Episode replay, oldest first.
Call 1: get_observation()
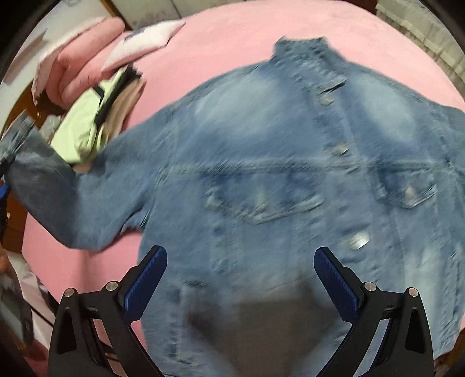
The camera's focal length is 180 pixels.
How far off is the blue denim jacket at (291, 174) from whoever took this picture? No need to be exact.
The depth is 21 cm.

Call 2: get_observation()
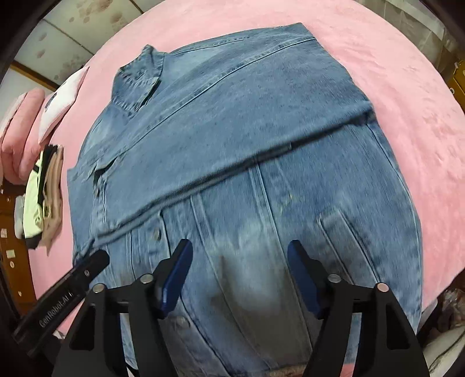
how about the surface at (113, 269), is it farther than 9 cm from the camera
yes

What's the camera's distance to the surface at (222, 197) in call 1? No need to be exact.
It's roughly 23 cm from the lens.

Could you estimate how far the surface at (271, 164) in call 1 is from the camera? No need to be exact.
Estimated at 22 cm.

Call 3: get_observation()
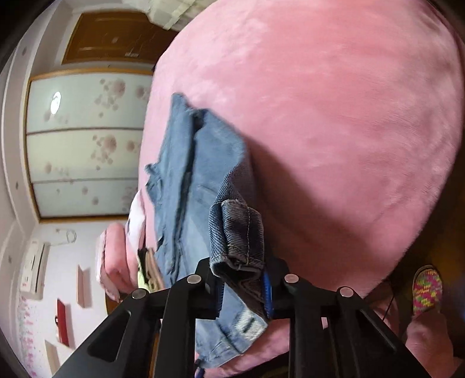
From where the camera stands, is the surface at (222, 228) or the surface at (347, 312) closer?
The surface at (347, 312) is closest.

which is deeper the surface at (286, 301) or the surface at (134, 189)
The surface at (134, 189) sits farther back.

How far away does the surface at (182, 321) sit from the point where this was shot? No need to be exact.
Depth: 5 cm.

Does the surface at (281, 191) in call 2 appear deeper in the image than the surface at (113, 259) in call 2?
no

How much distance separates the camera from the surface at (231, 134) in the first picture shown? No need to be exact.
Depth: 25 cm.

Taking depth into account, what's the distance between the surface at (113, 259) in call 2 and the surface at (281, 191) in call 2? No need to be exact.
They're about 27 cm apart.

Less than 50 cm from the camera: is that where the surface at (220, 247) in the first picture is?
yes

